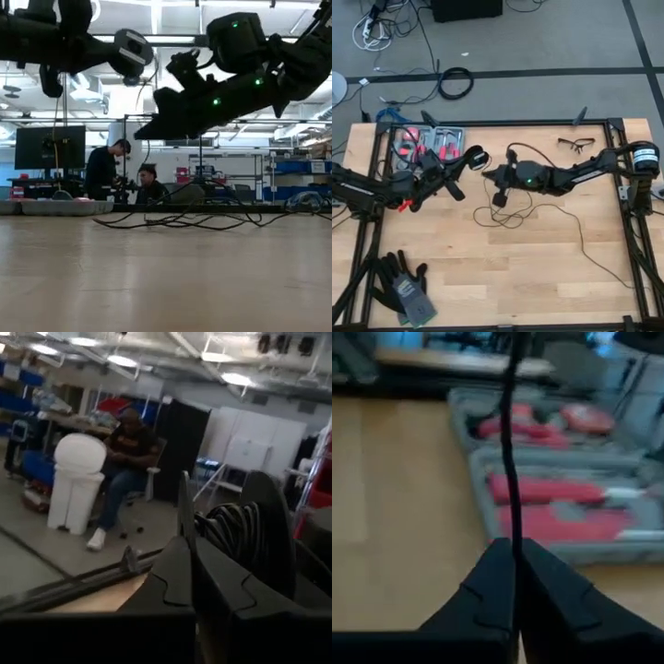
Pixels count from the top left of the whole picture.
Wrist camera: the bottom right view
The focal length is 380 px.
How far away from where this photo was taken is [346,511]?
0.921ft

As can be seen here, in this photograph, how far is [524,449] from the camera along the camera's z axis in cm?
36.0

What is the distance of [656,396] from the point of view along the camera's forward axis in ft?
10.047

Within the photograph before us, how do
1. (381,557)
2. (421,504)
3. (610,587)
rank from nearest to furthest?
(381,557) < (610,587) < (421,504)

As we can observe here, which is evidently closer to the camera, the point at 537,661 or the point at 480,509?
the point at 537,661

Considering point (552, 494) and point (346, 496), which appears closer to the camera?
point (346, 496)

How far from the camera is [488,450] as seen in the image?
34.3cm

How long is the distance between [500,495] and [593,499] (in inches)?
3.41

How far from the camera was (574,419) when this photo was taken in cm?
43.8

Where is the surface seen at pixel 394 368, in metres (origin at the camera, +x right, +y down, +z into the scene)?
(-0.132, -0.164, 0.465)

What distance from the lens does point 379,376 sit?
1.427 feet

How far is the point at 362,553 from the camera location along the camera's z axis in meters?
0.254

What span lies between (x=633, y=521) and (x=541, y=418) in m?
0.178

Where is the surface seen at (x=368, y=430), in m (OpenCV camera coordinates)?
(-0.131, -0.068, 0.372)

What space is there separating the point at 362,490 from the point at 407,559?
0.082 metres

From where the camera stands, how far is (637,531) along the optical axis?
30.4cm

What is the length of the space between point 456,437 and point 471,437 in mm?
28
